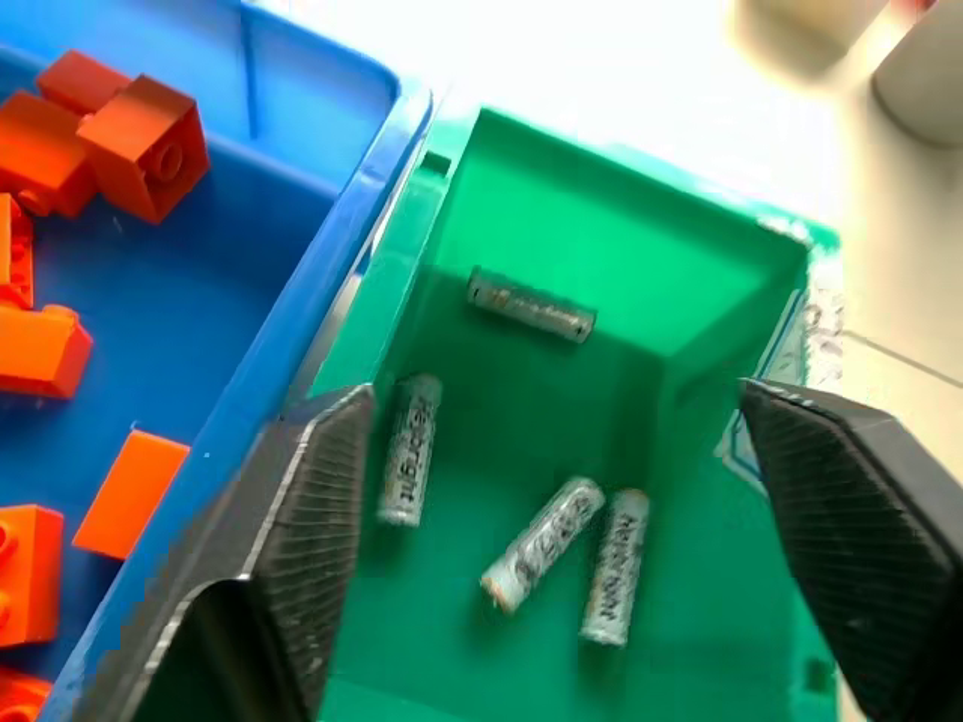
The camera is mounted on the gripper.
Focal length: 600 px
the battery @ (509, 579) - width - 13 mm
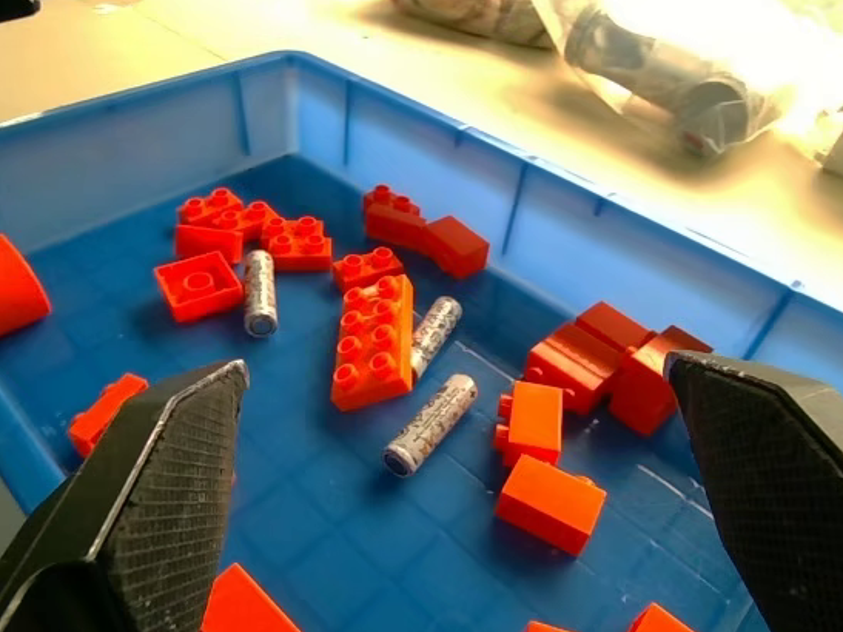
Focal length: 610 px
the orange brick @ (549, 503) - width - 29 mm
